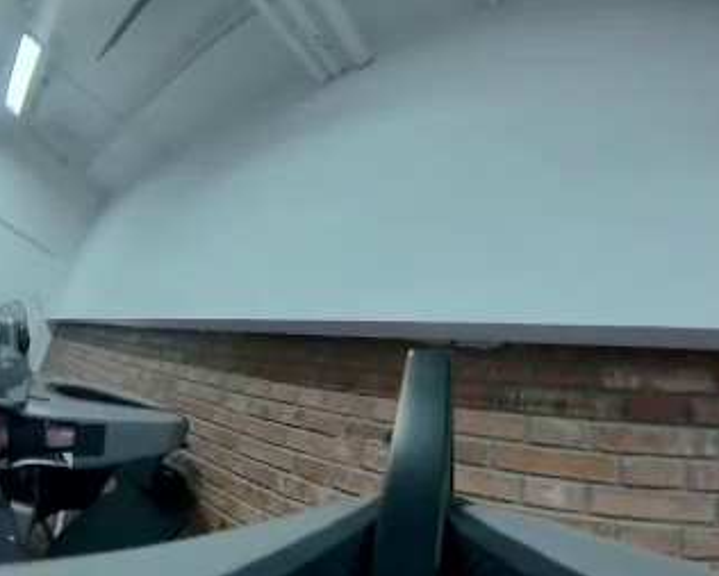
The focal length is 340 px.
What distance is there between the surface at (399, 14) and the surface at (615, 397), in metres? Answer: 1.992 m
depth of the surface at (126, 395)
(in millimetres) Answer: 1508 mm
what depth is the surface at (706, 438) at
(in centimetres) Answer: 38.2 cm
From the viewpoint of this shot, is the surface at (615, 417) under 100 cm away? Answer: yes
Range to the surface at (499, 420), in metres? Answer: 0.618 m
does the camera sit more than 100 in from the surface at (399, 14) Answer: no
